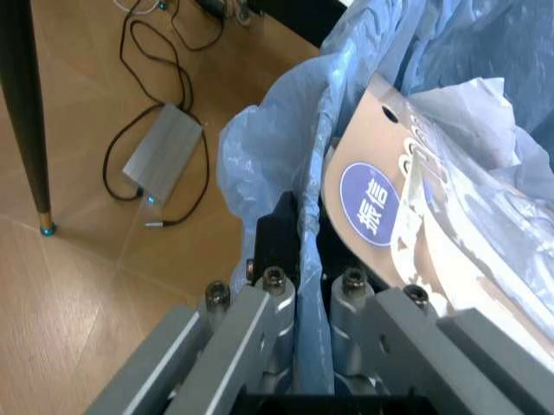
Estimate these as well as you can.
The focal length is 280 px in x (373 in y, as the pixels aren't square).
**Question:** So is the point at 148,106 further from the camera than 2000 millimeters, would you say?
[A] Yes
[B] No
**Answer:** B

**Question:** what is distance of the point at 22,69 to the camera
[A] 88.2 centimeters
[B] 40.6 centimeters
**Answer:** B

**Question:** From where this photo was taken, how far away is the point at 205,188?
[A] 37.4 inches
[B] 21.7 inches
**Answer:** A

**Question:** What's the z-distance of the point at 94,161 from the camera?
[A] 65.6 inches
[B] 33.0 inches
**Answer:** B

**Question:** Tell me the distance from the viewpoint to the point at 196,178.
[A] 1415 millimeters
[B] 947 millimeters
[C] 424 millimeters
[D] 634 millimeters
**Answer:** B

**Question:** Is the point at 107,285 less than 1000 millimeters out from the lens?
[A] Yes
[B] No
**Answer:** A

